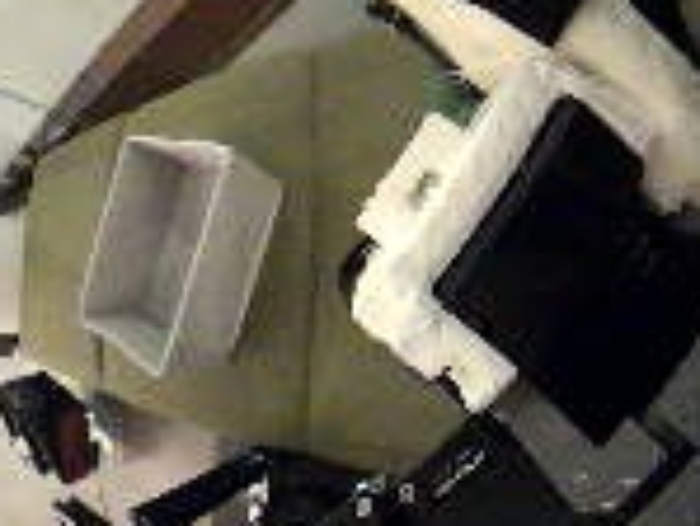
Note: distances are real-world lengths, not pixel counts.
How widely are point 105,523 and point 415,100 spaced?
0.812 m

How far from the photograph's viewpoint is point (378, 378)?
20.11 inches

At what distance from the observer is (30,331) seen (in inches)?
33.91

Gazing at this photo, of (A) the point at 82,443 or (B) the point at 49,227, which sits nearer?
(B) the point at 49,227

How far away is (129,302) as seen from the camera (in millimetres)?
599

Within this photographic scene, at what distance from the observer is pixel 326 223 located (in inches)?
22.35

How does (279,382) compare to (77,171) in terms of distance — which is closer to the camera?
(279,382)

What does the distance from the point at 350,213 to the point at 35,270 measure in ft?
3.561

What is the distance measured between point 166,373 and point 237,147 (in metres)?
0.438

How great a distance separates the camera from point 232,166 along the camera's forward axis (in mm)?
447

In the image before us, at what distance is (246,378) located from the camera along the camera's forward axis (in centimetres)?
57.8

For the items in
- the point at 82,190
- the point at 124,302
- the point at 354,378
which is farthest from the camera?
the point at 82,190

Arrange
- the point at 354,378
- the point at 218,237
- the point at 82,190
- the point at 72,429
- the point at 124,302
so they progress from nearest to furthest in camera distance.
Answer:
the point at 218,237 → the point at 354,378 → the point at 124,302 → the point at 82,190 → the point at 72,429

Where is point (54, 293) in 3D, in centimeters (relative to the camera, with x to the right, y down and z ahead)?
(-87.6, 8.4, 81.9)

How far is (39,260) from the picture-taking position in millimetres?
871

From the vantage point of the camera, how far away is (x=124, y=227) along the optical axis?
1.784 ft

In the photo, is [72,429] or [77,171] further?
[72,429]

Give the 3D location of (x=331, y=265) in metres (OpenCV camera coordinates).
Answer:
(-0.028, 0.003, 0.556)

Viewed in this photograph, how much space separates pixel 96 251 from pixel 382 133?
20.43 inches

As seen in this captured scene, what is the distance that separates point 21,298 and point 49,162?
0.510 m

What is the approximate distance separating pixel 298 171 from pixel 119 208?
1.052 ft

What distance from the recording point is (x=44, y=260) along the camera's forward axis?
86.0 centimetres

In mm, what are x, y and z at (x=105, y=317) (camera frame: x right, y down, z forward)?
(-439, 97, 538)
